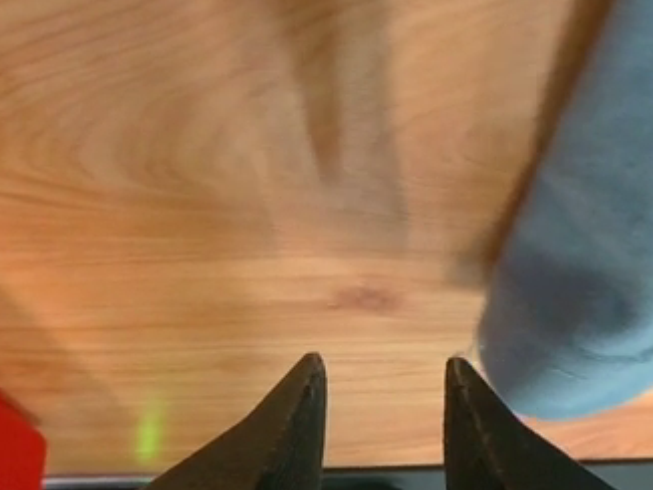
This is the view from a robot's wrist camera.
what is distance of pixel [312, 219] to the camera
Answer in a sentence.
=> That's 6.1 inches.
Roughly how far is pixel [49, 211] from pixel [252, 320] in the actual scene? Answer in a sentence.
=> I'd say 2.1 inches.
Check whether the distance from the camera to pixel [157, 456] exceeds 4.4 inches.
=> yes
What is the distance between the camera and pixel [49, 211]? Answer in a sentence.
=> I'd estimate 6.1 inches.
